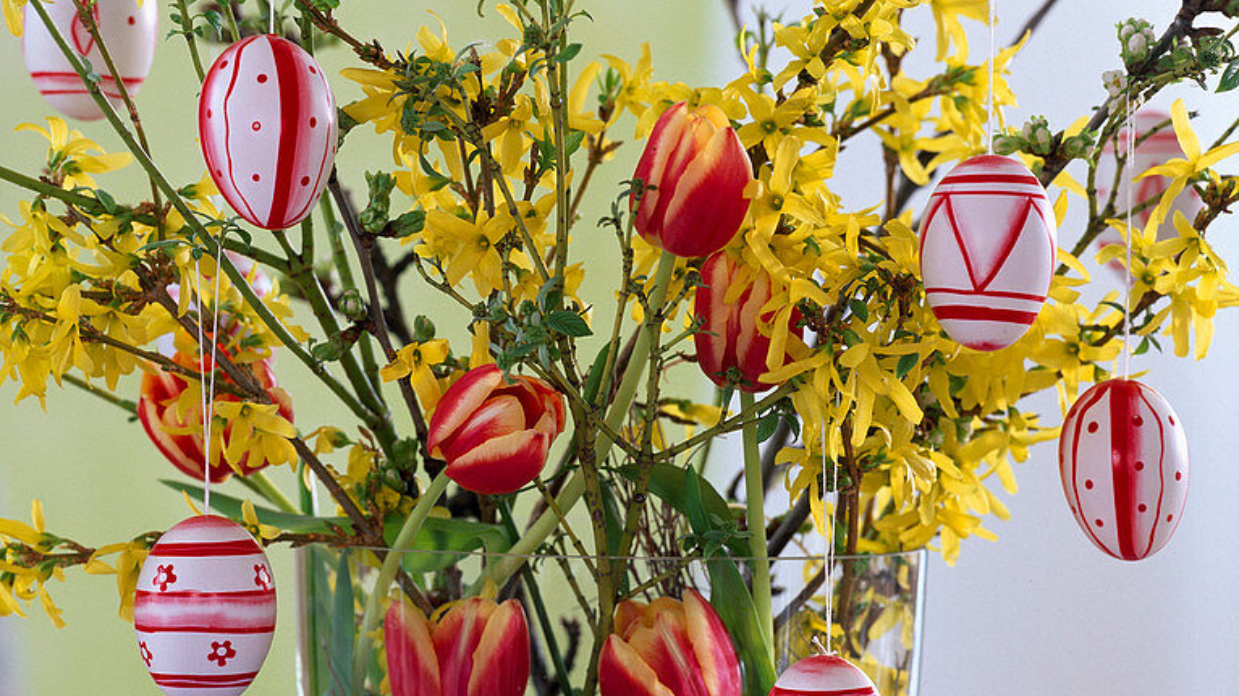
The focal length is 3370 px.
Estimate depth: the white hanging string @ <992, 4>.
Looking through the camera, the white hanging string @ <992, 4> is about 112.2 cm away.
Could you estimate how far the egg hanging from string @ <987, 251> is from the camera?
The camera depth at the egg hanging from string @ <987, 251> is 101.4 cm.
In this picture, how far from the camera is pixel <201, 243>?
The estimated depth of pixel <201, 243> from the camera is 107.1 cm.
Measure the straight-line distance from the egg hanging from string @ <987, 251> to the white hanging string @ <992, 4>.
Measured point to point, the egg hanging from string @ <987, 251> and the white hanging string @ <992, 4> are 14.2 cm apart.
